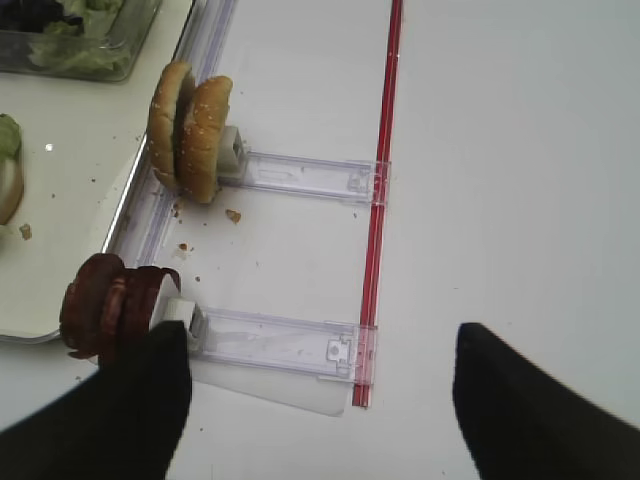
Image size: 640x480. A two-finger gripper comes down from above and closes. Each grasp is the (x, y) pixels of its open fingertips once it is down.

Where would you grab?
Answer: [[139, 114], [252, 141]]

